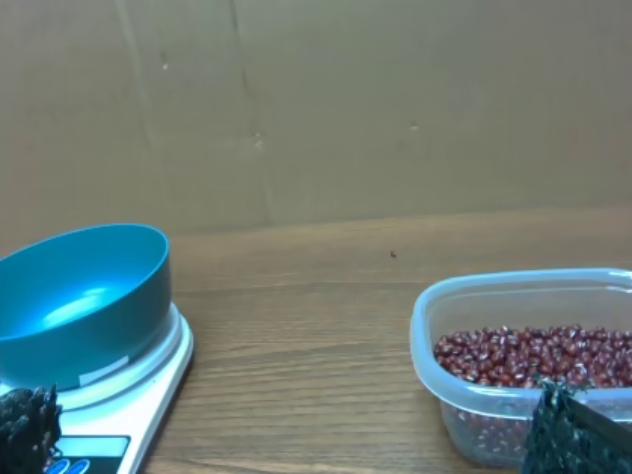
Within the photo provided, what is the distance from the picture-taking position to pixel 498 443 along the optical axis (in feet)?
0.870

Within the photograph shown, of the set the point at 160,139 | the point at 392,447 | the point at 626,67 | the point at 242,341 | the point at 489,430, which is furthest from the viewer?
the point at 160,139

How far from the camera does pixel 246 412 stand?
1.156ft

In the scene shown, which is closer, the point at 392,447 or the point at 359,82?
the point at 392,447

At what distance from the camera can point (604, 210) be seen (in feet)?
1.837

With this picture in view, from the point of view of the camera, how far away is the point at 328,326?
0.433 m

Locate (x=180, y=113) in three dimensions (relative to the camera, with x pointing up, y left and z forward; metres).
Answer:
(0.154, 0.171, 0.607)

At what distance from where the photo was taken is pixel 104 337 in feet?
1.049

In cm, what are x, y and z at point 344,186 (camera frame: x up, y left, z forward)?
(6.4, -3.5, 61.8)

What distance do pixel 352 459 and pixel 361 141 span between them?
38.4cm

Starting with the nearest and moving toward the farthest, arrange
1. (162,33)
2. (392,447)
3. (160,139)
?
(392,447) → (162,33) → (160,139)

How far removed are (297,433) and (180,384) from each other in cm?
11.5

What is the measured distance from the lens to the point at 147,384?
0.356m

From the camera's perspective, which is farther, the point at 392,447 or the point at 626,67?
the point at 626,67

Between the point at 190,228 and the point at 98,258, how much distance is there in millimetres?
235

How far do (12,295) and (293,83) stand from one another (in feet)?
1.204

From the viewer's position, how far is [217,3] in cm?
54.7

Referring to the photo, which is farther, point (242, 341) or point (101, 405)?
point (242, 341)

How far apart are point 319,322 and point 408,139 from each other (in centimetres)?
26.0

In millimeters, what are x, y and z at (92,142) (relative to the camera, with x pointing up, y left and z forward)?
(126, 298, 639)

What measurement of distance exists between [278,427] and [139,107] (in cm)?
45.0

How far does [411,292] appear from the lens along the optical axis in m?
0.466

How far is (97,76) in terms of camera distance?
601 millimetres
